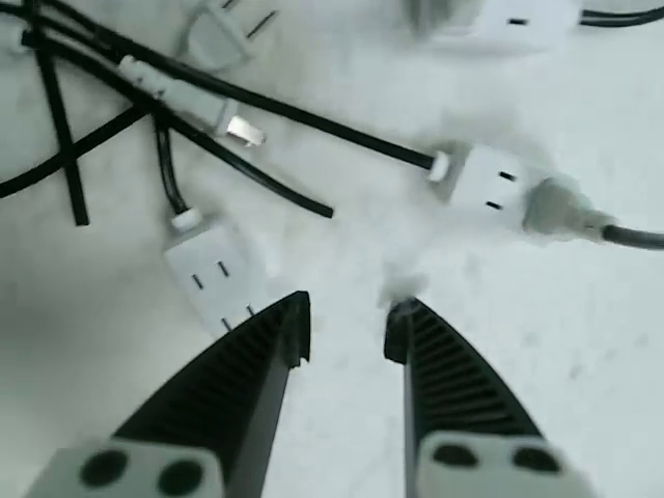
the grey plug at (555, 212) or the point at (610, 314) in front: The grey plug at (555, 212)
